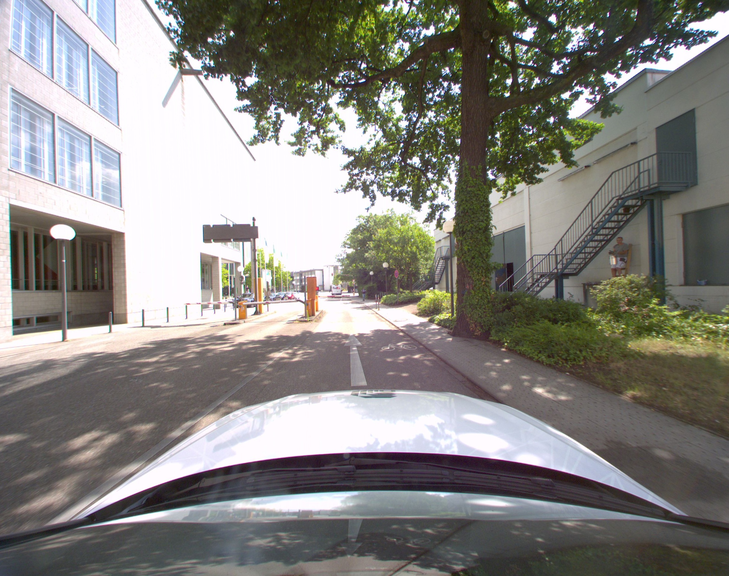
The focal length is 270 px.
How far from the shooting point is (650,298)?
7181mm

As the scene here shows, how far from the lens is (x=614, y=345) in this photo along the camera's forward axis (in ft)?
16.2

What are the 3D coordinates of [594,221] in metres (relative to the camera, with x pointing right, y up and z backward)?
(8.42, 2.39, -10.21)

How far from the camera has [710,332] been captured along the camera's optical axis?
17.3ft

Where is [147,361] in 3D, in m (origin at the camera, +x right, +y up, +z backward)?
(-4.79, -1.59, -5.88)

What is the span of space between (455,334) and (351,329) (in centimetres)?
391

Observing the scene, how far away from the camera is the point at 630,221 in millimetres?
10006

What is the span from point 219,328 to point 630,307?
1309cm

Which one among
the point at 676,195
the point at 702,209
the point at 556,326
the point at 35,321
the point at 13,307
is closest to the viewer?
the point at 556,326

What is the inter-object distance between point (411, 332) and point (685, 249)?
9042 mm

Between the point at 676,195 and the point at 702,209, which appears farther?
the point at 676,195

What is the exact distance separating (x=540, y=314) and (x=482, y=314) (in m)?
1.38

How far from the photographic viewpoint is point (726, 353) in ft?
14.4

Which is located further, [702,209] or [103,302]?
[103,302]

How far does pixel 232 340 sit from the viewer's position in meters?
8.06

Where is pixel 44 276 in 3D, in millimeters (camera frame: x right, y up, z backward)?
(-16979, 521, -14233)

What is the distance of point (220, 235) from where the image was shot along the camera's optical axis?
16036mm

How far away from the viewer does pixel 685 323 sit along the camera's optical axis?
5717mm

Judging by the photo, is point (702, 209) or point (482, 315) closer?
point (482, 315)

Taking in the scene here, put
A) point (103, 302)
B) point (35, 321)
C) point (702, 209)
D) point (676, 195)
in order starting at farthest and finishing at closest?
point (103, 302) > point (35, 321) > point (676, 195) > point (702, 209)

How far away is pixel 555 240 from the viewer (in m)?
14.0

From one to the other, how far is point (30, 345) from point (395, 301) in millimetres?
18360

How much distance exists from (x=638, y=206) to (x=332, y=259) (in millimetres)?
53959
